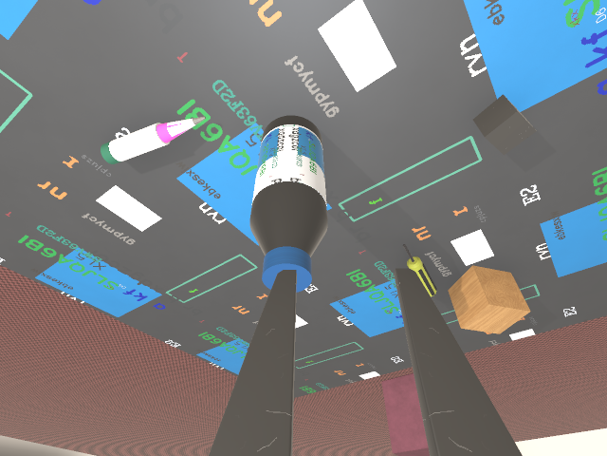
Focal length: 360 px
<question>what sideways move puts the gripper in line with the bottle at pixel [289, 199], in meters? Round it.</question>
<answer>0.02 to the left</answer>
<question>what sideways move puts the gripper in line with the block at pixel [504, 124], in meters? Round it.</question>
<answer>0.14 to the right</answer>
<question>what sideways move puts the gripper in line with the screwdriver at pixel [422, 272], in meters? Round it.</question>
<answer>0.13 to the right</answer>
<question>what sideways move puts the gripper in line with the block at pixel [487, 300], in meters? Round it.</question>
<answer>0.20 to the right</answer>
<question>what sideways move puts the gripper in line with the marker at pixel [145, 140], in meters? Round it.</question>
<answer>0.15 to the left</answer>
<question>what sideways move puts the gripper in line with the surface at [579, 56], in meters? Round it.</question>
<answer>0.19 to the right</answer>
